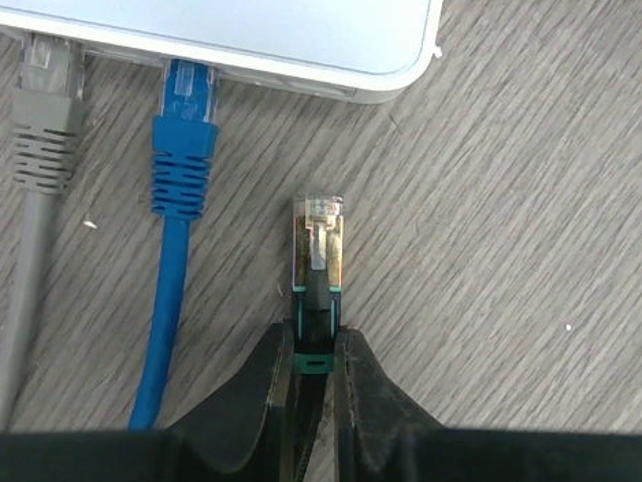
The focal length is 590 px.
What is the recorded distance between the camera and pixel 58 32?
0.122 m

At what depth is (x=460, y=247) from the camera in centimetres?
15.0

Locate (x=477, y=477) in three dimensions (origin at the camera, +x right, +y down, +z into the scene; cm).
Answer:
(0.9, 1.3, 3.2)

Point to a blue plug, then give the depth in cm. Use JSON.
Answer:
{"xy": [185, 119], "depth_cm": 13.0}

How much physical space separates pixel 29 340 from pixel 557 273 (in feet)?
0.446

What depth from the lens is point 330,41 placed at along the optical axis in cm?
12.2

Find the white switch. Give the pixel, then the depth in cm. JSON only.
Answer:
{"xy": [195, 2], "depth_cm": 12.1}

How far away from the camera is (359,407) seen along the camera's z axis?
91 mm

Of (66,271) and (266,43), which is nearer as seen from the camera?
(266,43)

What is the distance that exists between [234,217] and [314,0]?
0.054 metres

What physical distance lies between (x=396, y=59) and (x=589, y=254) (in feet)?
0.237

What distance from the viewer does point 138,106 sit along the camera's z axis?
5.68 inches

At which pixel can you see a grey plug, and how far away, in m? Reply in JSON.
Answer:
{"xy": [47, 110], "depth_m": 0.130}

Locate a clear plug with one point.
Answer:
[316,233]

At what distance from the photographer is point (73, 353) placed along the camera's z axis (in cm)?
15.0

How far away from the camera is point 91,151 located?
0.480 feet

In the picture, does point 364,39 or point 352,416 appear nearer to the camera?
point 352,416

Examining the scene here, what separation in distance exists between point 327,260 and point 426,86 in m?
0.049

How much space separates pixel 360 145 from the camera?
5.77 inches

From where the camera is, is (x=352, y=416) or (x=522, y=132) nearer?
(x=352, y=416)

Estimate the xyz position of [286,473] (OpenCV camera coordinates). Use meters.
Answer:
(-0.006, 0.042, 0.105)
